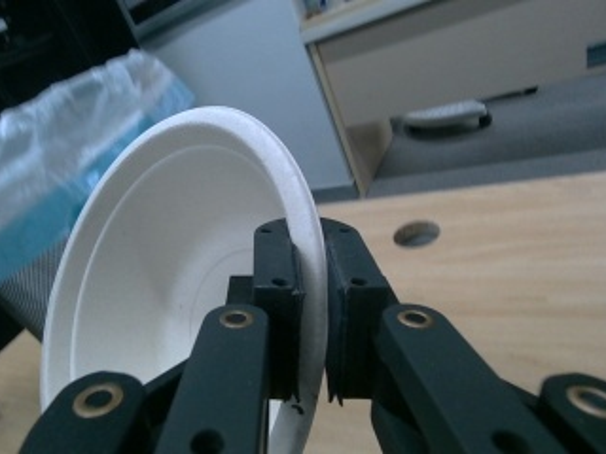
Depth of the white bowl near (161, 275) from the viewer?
I'd say 19.9 cm.
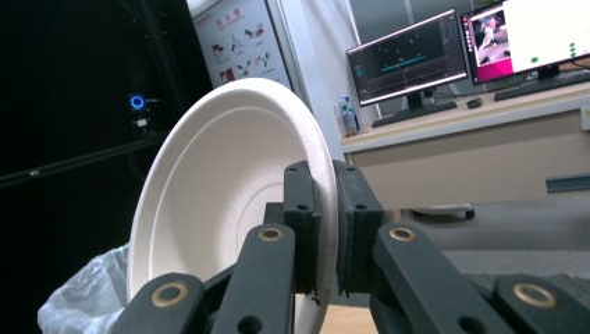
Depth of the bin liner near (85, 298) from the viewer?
I'd say 33.3 cm.
